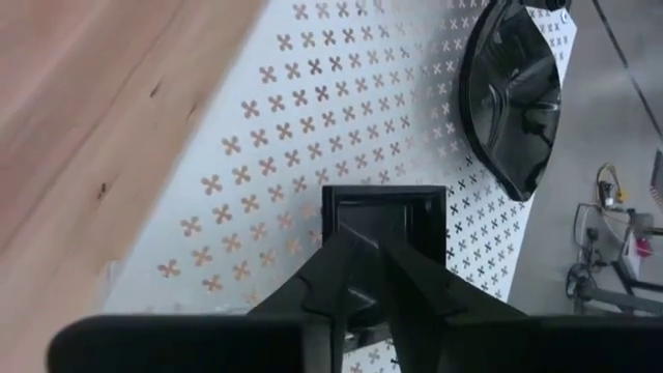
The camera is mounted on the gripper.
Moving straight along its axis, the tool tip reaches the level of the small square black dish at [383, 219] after 0.8 in.
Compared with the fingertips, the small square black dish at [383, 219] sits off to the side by 0.4 in to the right.
